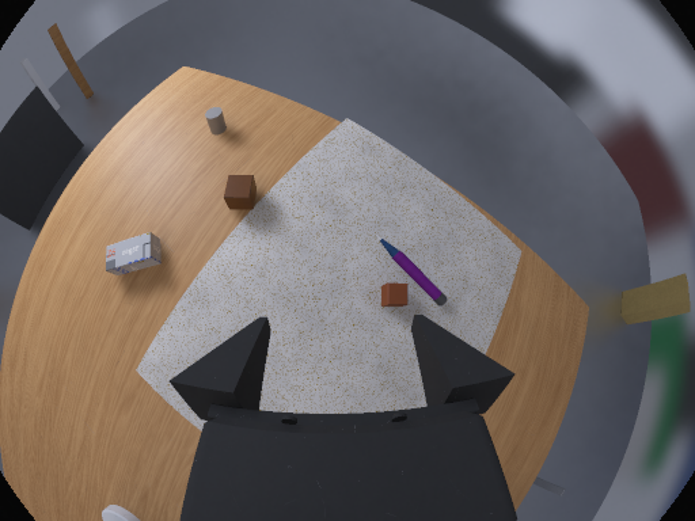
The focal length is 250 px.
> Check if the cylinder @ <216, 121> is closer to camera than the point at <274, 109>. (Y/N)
Y
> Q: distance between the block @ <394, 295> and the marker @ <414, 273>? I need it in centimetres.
about 4.2 centimetres
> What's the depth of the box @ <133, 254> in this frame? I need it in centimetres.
about 21.7 centimetres
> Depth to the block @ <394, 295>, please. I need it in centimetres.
about 26.4 centimetres
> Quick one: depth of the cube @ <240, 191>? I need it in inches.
about 10.0 inches
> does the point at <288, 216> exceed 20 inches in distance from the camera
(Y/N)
N
